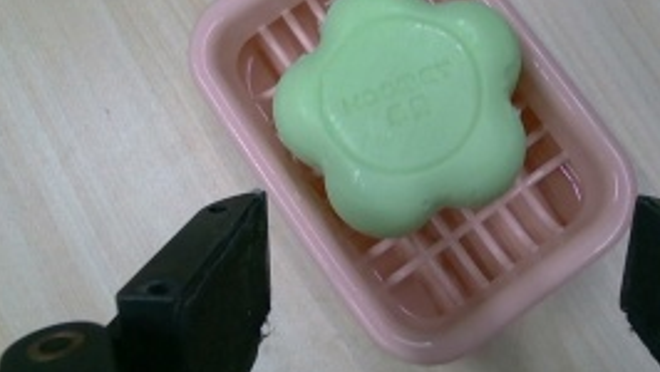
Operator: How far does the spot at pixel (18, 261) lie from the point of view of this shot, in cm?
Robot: around 19.7 cm
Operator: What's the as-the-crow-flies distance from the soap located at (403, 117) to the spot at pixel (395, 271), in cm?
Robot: around 5.2 cm
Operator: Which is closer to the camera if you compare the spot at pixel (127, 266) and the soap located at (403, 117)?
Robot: the soap located at (403, 117)
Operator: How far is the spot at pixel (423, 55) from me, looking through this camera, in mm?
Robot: around 127 mm
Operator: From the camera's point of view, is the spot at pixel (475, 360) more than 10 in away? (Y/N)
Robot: N
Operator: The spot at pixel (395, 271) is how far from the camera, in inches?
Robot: around 6.2 in
